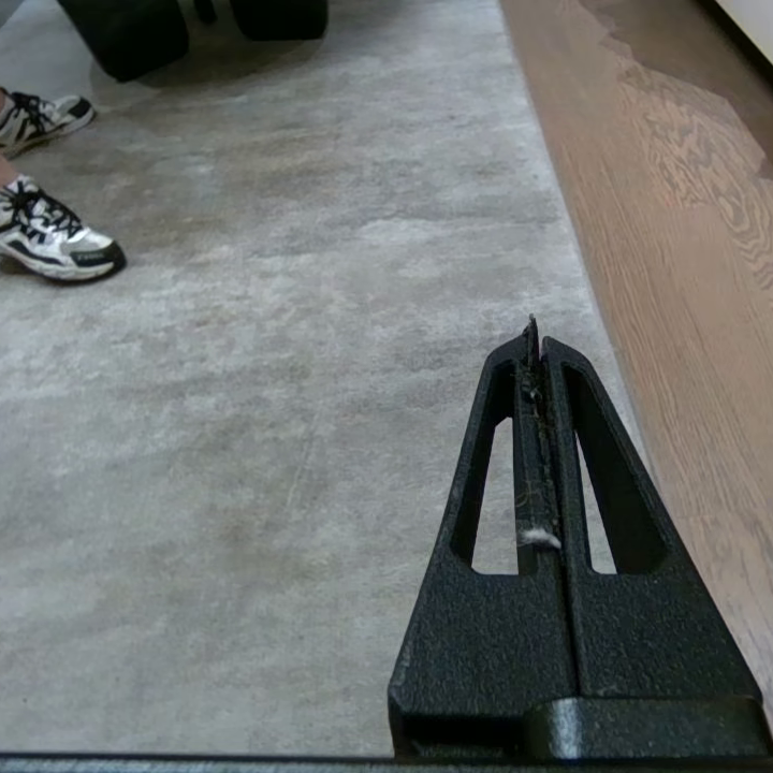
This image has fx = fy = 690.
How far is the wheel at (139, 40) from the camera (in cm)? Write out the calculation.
Physical size ~ 24.5 cm
Edges: (84, 40), (188, 40)
Size in pixels = 188 - 84 = 104 px
Distance from the camera = focal length * physical size / size in pixels = 690 * 24.5 / 104 = 162.5 cm
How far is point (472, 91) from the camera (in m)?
1.572
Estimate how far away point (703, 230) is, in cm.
120.9
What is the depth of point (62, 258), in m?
1.154
